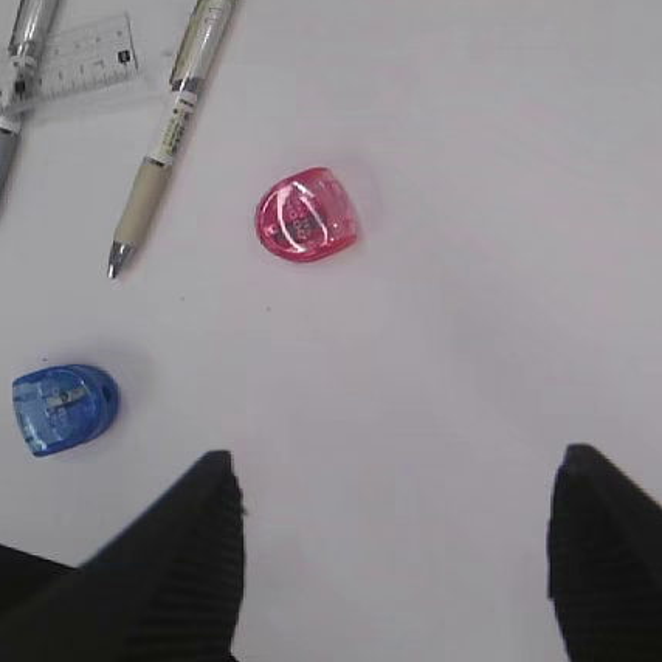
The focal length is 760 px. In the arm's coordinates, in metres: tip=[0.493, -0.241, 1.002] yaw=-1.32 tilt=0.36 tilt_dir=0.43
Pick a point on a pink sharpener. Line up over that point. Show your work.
Pink sharpener: pixel (309, 214)
Spot straight below the gripper: (412, 330)
Error right in the image ≈ -0.044 m
Error up in the image ≈ 0.050 m
Image right, in the arm's axes = (cos(yaw), sin(yaw)) = (cos(-1.32), sin(-1.32)) = (0.248, -0.969)
Image up, in the arm's axes = (-sin(yaw), cos(yaw)) = (0.969, 0.248)
Move = error right × image right + error up × image up = -0.044 × (0.248, -0.969) + 0.050 × (0.969, 0.248) = (0.038, 0.055) m
Target = tip + move = (0.493, -0.241) + (0.038, 0.055) = (0.531, -0.186) m
Distance to move = √(0.038² + 0.055²) = 0.067 m
Lined up before moving (within 0.02 m)? 0.067 ≥ 0.02, so no
